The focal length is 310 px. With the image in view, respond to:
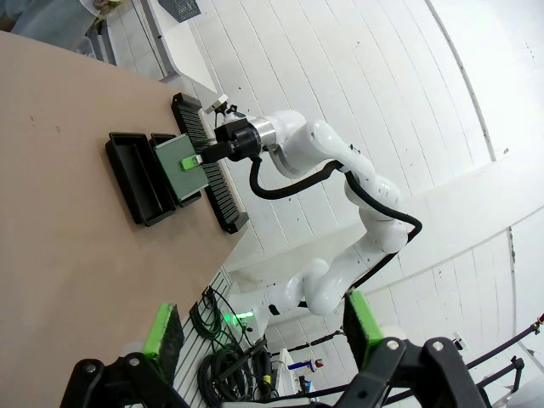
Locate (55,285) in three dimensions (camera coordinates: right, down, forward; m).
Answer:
(-0.273, 0.099, 0.315)

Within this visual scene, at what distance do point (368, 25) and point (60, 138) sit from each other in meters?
2.203

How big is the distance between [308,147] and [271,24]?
1.772m

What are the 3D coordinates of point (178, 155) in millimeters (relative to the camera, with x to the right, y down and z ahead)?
(-185, -105, 589)

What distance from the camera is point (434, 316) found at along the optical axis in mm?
2218

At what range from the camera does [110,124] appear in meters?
0.555

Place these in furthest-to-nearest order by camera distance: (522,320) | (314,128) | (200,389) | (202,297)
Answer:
(522,320)
(202,297)
(200,389)
(314,128)

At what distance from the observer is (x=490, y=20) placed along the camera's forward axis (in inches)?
67.70

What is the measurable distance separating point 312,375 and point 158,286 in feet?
7.919

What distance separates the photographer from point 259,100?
2099 mm

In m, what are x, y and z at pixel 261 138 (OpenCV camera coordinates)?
(-0.021, -0.156, 0.679)

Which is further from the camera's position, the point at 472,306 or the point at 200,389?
the point at 472,306

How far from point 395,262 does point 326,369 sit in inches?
45.23

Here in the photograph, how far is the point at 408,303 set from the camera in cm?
222.2

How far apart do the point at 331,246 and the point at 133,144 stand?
1742 millimetres

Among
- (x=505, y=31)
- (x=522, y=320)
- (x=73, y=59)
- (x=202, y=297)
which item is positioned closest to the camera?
(x=73, y=59)

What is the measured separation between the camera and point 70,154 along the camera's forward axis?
41.8cm

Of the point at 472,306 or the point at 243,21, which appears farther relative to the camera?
the point at 472,306

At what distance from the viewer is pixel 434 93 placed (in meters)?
1.951

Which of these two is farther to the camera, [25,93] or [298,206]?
[298,206]

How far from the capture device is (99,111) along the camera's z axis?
0.529 meters

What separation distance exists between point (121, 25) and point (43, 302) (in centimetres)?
266.8

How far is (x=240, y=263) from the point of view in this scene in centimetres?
230.2
